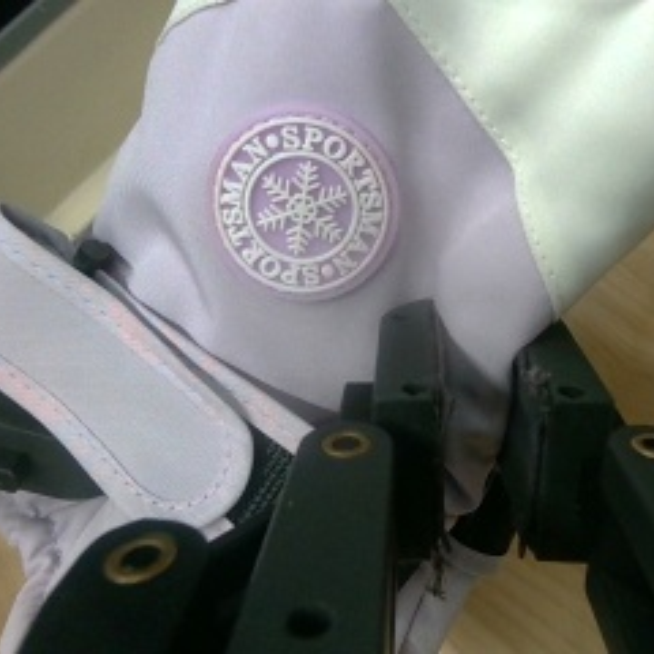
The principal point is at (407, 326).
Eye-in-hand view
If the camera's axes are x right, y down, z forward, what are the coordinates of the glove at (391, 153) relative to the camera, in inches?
(-0.1, -1.0, 3.5)
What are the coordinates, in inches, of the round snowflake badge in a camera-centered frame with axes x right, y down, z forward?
(-0.6, -0.8, 3.6)
